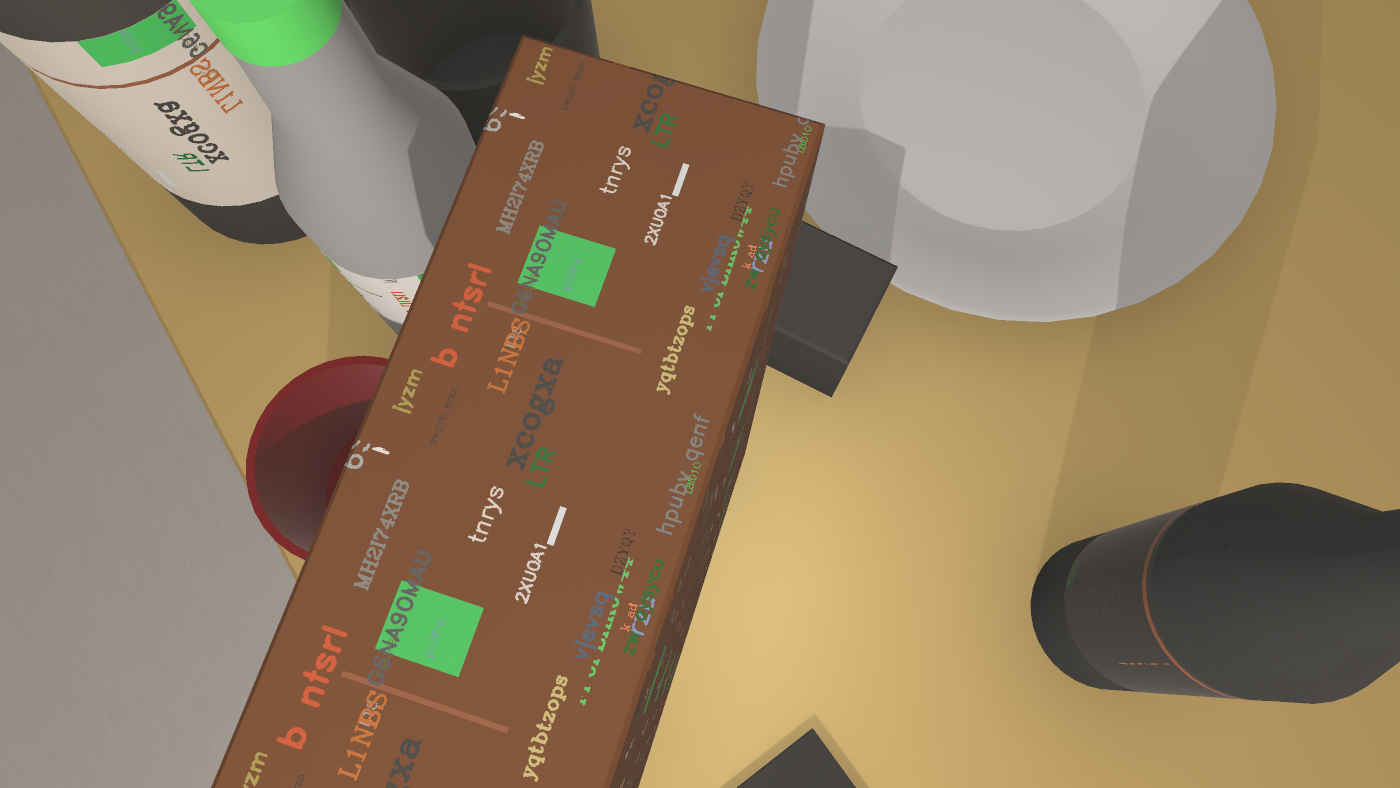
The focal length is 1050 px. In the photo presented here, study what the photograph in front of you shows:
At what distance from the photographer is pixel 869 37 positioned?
0.481 meters

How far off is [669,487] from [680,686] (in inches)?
11.06

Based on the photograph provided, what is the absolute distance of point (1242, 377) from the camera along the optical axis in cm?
44.7

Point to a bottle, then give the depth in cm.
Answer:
(350,141), 27.8 cm

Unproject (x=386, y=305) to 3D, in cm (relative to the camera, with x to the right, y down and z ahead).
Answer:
(-10.8, -3.1, 36.3)

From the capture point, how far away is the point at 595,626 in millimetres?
148

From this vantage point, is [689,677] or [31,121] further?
[31,121]

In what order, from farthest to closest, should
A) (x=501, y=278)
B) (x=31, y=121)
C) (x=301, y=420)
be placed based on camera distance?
(x=31, y=121)
(x=301, y=420)
(x=501, y=278)

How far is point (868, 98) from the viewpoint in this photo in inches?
18.68

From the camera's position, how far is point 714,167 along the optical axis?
0.544ft

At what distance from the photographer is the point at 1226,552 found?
0.279 metres

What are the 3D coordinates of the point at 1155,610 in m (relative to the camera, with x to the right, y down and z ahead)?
(0.134, 0.064, 0.309)

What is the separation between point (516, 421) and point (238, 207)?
1.053 feet

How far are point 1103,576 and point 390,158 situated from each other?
0.260m

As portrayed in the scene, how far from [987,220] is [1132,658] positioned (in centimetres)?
20.2

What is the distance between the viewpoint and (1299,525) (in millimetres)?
264

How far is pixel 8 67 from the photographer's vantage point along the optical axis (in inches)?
52.57

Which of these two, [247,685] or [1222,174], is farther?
[247,685]
